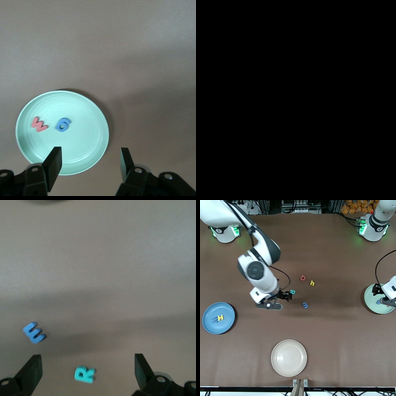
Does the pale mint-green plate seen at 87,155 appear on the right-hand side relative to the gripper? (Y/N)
N
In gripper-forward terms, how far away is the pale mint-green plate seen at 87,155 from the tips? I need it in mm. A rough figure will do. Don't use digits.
Two hundred four millimetres
